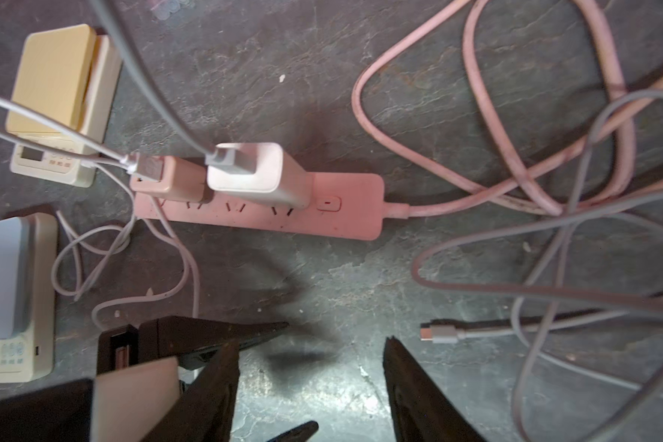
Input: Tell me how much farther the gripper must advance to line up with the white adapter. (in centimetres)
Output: 6.3 centimeters.
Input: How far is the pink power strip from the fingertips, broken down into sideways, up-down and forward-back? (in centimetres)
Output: Right: 2.8 centimeters; up: 0.9 centimeters; forward: 10.1 centimeters.
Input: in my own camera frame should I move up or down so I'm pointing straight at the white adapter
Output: Up.
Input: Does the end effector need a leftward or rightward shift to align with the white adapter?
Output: Left.
